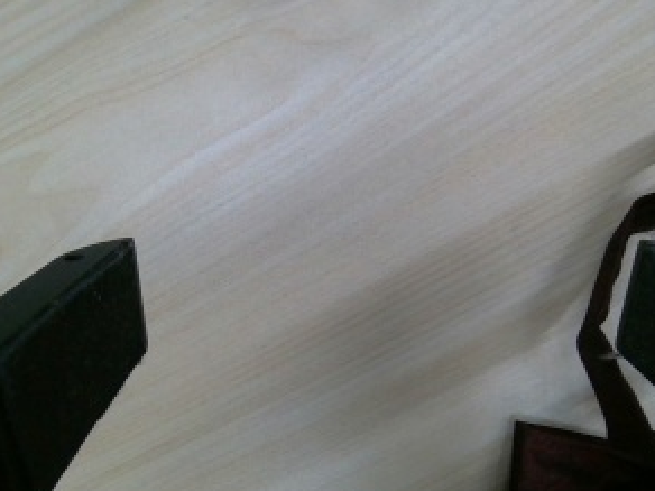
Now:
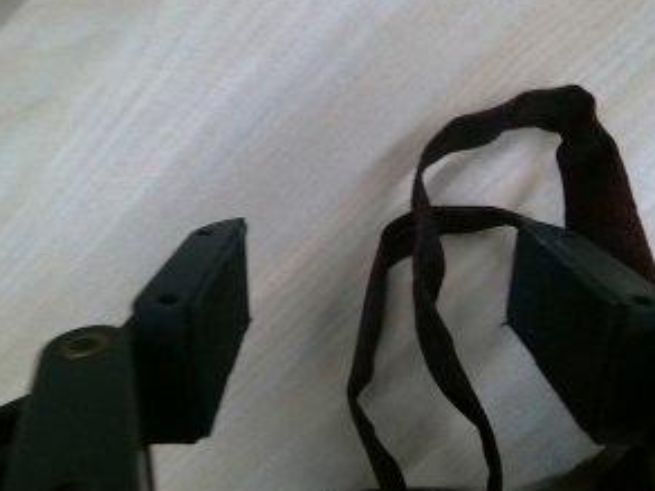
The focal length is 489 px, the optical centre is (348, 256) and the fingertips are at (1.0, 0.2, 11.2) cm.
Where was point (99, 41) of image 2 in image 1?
[418, 0]
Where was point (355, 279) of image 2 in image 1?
[590, 241]
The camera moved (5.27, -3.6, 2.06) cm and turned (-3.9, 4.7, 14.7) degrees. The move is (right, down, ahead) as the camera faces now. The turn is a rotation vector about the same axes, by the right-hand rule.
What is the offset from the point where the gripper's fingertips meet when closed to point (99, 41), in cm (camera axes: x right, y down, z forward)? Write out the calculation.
Same point in image 1: (418, 0)
Lens distortion: small
Without the rotation = (418, 0) rotated by (3.9, -4.7, -14.7) degrees = (306, -48)
Parallax in x = 306 − 99 = 207 px
Pixels from centre = 306 − 348 = -42 px
Depth = (focal length × move right − pixels from centre × move ahead) ÷ parallax = (489 × 5.27 − (-42) × 2.06) ÷ 207 = (2577.03 − (-86.52)) ÷ 207 = 2663.55 ÷ 207 = 12.9 cm
Right of the camera = (x − centre x) × depth ÷ focal length = (99 − 348) × 12.9 ÷ 489 = -6.6 cm
Down from the camera = (y − centre y) × depth ÷ focal length = (41 − 256) × 12.9 ÷ 489 = -5.7 cm
From the fingertips = (right, down, depth) − fingertips = (-6.6, -5.7, 12.9) − (1.0, 0.2, 11.2) = (-7.6, -5.9, 1.7) cm
Between the fingers? no
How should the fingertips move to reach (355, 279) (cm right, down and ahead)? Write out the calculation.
Same point in image 1: (590, 241)
Lens distortion: small
Without the rotation = (590, 241) rotated by (3.9, -4.7, -14.7) degrees = (529, 155)
Parallax in x = 529 − 355 = 174 px
Pixels from centre = 529 − 348 = 181 px
Depth = (focal length × move right − pixels from centre × move ahead) ÷ parallax = (489 × 5.27 − 181 × 2.06) ÷ 174 = (2577.03 − 372.86) ÷ 174 = 2204.17 ÷ 174 = 12.7 cm
Right of the camera = (x − centre x) × depth ÷ focal length = (355 − 348) × 12.7 ÷ 489 = 0.2 cm
Down from the camera = (y − centre y) × depth ÷ focal length = (279 − 256) × 12.7 ÷ 489 = 0.6 cm
From the fingertips = (right, down, depth) − fingertips = (0.2, 0.6, 12.7) − (1.0, 0.2, 11.2) = (-0.8, 0.4, 1.5) cm
Between the fingers? maybe
